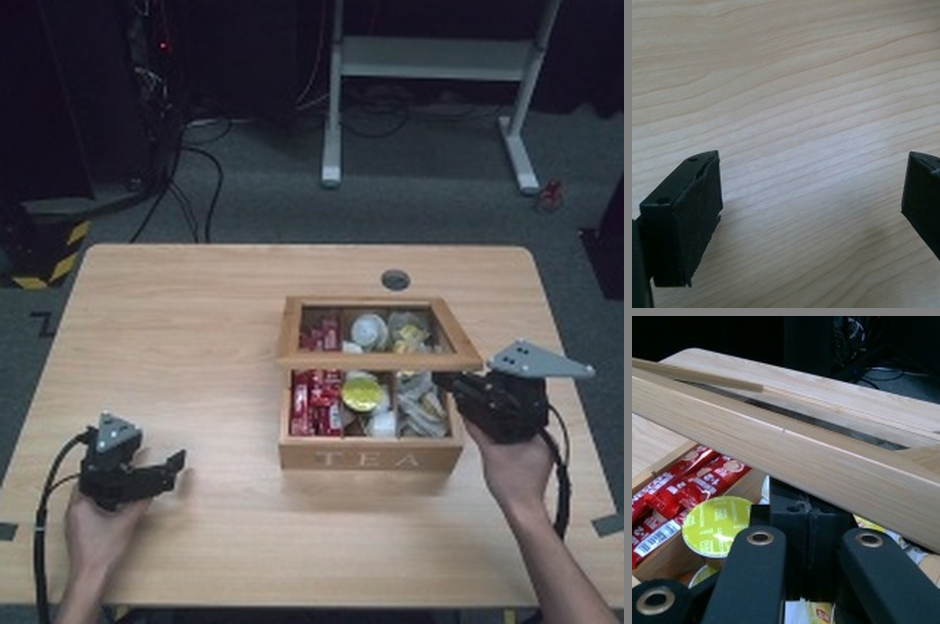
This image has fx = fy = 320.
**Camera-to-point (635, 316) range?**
97.2 centimetres.

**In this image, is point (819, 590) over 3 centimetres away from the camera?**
Yes.

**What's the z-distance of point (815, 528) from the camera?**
7.8 centimetres.

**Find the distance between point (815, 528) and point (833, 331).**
161.0 centimetres.

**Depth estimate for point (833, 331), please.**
152.9 centimetres.

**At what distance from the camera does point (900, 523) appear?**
7.3 centimetres.

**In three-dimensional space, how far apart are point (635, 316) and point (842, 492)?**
112.0 centimetres.

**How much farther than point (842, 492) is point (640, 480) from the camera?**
17.9 centimetres.

